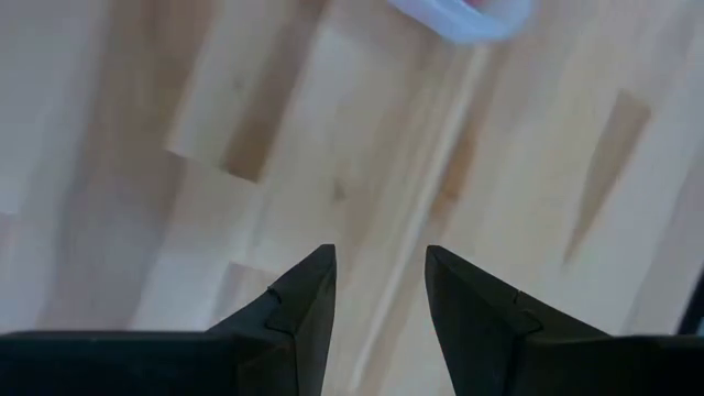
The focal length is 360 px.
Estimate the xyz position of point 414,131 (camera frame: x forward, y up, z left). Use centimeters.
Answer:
(18.7, 3.7, -3.1)

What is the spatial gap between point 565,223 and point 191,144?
21.9 cm

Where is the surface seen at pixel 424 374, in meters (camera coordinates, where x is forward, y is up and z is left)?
(0.209, -0.102, -0.041)

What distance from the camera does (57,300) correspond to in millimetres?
154

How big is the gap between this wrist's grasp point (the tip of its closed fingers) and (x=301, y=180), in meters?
0.08

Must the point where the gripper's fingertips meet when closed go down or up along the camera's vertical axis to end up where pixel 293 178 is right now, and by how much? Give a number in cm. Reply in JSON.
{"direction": "up", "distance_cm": 3.0}

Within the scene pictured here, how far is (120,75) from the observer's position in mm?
149

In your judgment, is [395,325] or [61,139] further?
[395,325]

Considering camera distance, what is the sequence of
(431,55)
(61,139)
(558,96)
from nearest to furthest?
(61,139) → (431,55) → (558,96)

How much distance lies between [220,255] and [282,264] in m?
0.03

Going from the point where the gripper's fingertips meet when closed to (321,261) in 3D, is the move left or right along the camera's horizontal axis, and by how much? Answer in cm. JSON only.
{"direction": "left", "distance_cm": 1.9}

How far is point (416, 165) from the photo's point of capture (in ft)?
0.62

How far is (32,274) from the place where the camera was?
150 millimetres

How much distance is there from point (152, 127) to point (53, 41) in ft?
0.16

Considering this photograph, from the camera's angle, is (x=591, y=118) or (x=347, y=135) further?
(x=591, y=118)

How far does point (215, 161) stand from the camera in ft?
0.54

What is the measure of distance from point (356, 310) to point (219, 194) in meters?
0.09

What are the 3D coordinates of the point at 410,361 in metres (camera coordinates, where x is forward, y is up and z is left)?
(0.205, -0.093, -0.033)

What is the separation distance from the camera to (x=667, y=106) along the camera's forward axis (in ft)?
0.76

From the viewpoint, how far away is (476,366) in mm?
73

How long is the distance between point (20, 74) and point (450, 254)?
17.7 cm

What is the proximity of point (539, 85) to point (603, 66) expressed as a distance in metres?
0.05

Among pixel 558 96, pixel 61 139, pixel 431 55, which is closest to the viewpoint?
pixel 61 139

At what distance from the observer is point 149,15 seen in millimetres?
149

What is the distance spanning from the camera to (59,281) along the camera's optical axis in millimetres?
153

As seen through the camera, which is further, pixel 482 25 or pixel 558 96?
pixel 558 96

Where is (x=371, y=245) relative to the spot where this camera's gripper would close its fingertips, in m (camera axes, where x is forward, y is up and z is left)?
(0.080, -0.005, 0.001)
